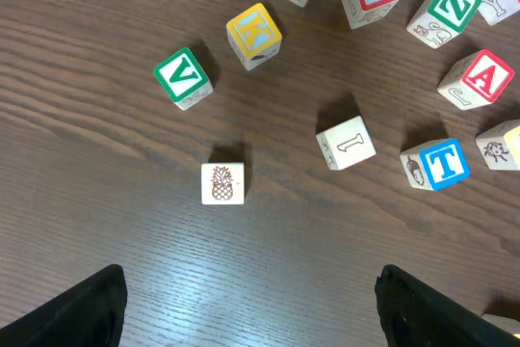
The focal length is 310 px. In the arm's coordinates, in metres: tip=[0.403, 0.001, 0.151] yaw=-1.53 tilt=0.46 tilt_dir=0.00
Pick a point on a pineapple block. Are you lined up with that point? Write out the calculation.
Pineapple block: at (223, 173)
Going straight down, the gripper lands at: (243, 215)
Gap right in the image ≈ -0.014 m
Gap up in the image ≈ 0.034 m
Image right, in the arm's axes = (cos(yaw), sin(yaw)) = (cos(-1.53), sin(-1.53)) = (0.041, -0.999)
Image up, in the arm's axes = (-sin(yaw), cos(yaw)) = (0.999, 0.041)
Move = gap right × image right + gap up × image up = -0.014 × (0.041, -0.999) + 0.034 × (0.999, 0.041) = (0.033, 0.015) m
New position = tip + move = (0.403, 0.001) + (0.033, 0.015) = (0.436, 0.016) m
Distance to move = √(0.033² + 0.015²) = 0.036 m
Lined up (within 0.02 m)? 0.036 ≥ 0.02, so no
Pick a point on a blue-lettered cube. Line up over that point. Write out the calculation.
Blue-lettered cube: at (435, 165)
Going straight down, the gripper lands at: (243, 215)
Gap right in the image ≈ 0.138 m
Gap up in the image ≈ 0.040 m
Image right, in the arm's axes = (cos(yaw), sin(yaw)) = (cos(-1.53), sin(-1.53)) = (0.041, -0.999)
Image up, in the arm's axes = (-sin(yaw), cos(yaw)) = (0.999, 0.041)
Move = gap right × image right + gap up × image up = 0.138 × (0.041, -0.999) + 0.040 × (0.999, 0.041) = (0.046, -0.136) m
New position = tip + move = (0.403, 0.001) + (0.046, -0.136) = (0.449, -0.135) m
Distance to move = √(0.046² + (-0.136)²) = 0.144 m
Already lined up (within 0.02 m)? 0.144 ≥ 0.02, so no
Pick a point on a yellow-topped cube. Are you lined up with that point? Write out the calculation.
Yellow-topped cube: at (253, 34)
Going straight down, the gripper lands at: (243, 215)
Gap right in the image ≈ 0.006 m
Gap up in the image ≈ 0.132 m
Image right, in the arm's axes = (cos(yaw), sin(yaw)) = (cos(-1.53), sin(-1.53)) = (0.041, -0.999)
Image up, in the arm's axes = (-sin(yaw), cos(yaw)) = (0.999, 0.041)
Move = gap right × image right + gap up × image up = 0.006 × (0.041, -0.999) + 0.132 × (0.999, 0.041) = (0.132, -0.001) m
New position = tip + move = (0.403, 0.001) + (0.132, -0.001) = (0.535, 0.000) m
Distance to move = √(0.132² + (-0.001)²) = 0.132 m
Lined up (within 0.02 m)? 0.132 ≥ 0.02, so no
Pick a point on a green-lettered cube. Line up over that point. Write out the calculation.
Green-lettered cube: at (183, 78)
Going straight down, the gripper lands at: (243, 215)
Gap right in the image ≈ -0.043 m
Gap up in the image ≈ 0.100 m
Image right, in the arm's axes = (cos(yaw), sin(yaw)) = (cos(-1.53), sin(-1.53)) = (0.041, -0.999)
Image up, in the arm's axes = (-sin(yaw), cos(yaw)) = (0.999, 0.041)
Move = gap right × image right + gap up × image up = -0.043 × (0.041, -0.999) + 0.100 × (0.999, 0.041) = (0.098, 0.047) m
New position = tip + move = (0.403, 0.001) + (0.098, 0.047) = (0.501, 0.048) m
Distance to move = √(0.098² + 0.047²) = 0.109 m
Already lined up (within 0.02 m)? 0.109 ≥ 0.02, so no
